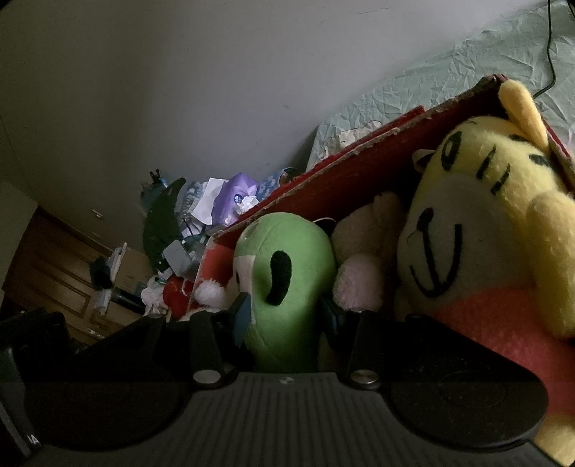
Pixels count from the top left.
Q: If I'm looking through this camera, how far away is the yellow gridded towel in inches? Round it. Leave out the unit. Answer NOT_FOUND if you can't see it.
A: NOT_FOUND
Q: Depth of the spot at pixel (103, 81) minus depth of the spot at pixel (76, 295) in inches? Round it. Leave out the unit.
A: -53
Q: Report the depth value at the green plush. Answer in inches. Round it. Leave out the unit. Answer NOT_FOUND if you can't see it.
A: 5
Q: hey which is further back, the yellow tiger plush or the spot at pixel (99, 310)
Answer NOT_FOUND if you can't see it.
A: spot at pixel (99, 310)
